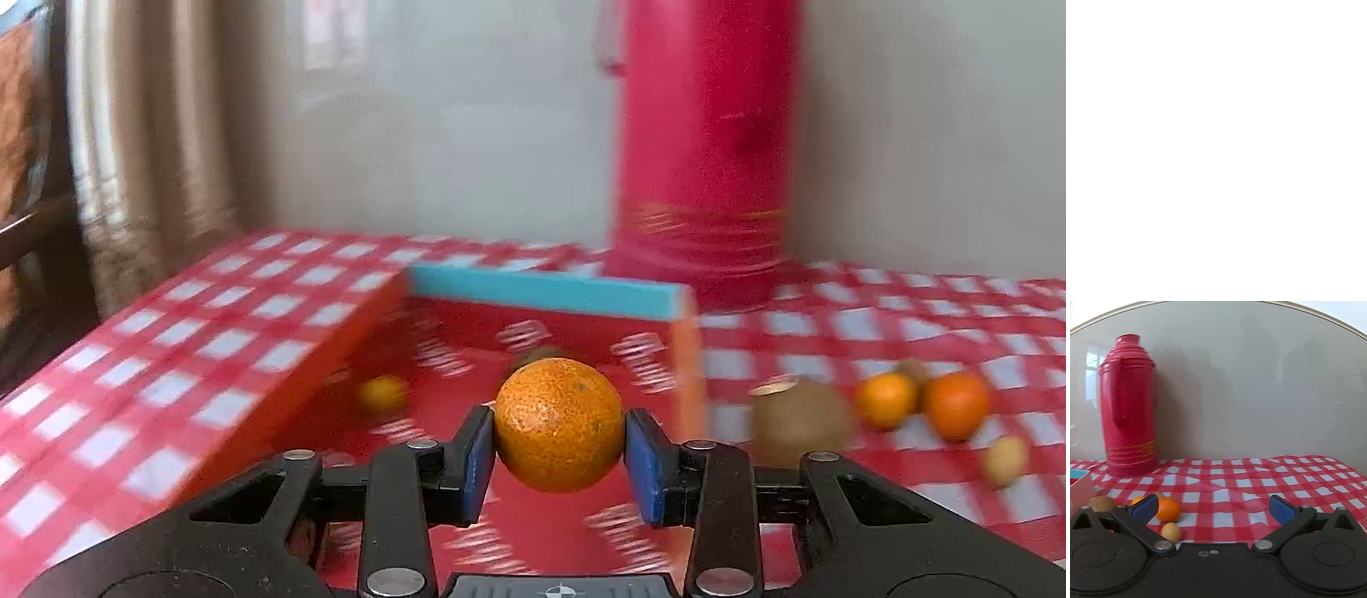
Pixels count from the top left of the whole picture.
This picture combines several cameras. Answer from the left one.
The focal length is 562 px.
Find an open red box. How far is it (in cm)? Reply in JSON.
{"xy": [314, 367], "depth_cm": 23.6}
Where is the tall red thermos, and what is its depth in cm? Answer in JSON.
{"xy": [702, 67], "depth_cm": 34.3}
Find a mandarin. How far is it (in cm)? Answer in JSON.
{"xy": [558, 425], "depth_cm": 12.6}
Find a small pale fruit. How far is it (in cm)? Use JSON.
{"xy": [1004, 459], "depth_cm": 20.8}
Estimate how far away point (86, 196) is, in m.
0.468
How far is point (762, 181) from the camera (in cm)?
37.5
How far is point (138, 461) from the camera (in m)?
0.223
